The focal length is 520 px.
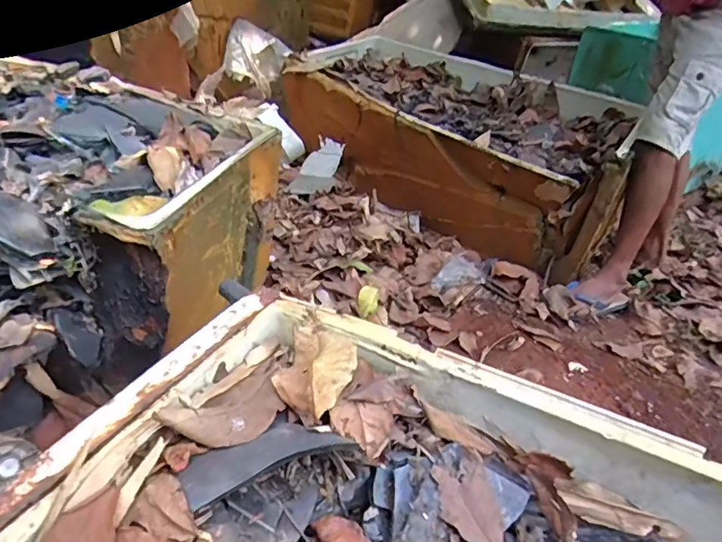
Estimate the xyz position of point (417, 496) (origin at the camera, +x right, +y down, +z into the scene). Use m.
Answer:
(0.060, 0.239, 0.548)

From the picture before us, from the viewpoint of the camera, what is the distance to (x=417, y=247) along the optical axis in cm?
149.1

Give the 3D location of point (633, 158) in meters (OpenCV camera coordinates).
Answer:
(0.654, -0.270, 1.243)

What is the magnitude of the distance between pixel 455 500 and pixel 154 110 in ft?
2.84

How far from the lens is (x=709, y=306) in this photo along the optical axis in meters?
1.48

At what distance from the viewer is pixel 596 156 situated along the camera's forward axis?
1313mm

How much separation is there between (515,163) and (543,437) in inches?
32.58

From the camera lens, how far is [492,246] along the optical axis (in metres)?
1.54

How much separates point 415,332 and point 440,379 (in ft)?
2.21

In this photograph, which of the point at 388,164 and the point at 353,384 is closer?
the point at 353,384

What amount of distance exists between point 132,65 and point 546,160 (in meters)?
1.13

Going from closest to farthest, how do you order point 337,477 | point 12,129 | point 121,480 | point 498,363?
point 121,480 < point 337,477 < point 12,129 < point 498,363

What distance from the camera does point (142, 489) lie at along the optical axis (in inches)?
18.70

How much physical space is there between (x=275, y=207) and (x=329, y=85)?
1.340 ft

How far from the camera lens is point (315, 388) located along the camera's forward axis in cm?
55.7

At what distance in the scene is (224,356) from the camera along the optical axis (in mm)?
617

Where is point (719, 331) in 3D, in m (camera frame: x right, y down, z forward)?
(0.962, 0.164, 1.389)

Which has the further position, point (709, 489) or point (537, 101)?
point (537, 101)

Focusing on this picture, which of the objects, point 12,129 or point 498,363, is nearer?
point 12,129

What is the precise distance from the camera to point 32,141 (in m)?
0.89

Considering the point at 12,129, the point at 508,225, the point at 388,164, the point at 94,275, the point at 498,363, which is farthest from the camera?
the point at 388,164

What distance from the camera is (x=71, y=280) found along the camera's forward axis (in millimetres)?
798

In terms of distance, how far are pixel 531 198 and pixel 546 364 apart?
431 millimetres
